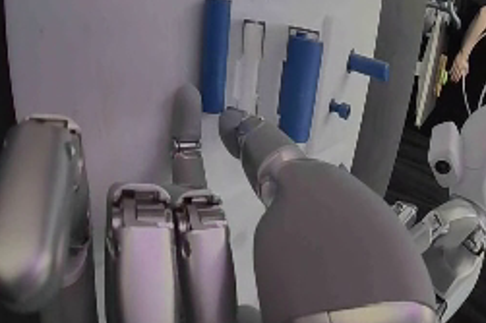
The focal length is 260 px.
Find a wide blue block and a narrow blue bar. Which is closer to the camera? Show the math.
Wide blue block: pixel (303, 82), depth ≈ 16.2 cm
Narrow blue bar: pixel (215, 51), depth ≈ 13.3 cm
Depths: 13.3 < 16.2
Closer: narrow blue bar
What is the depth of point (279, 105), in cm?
17.2
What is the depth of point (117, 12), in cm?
10.2
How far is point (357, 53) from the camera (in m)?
0.27
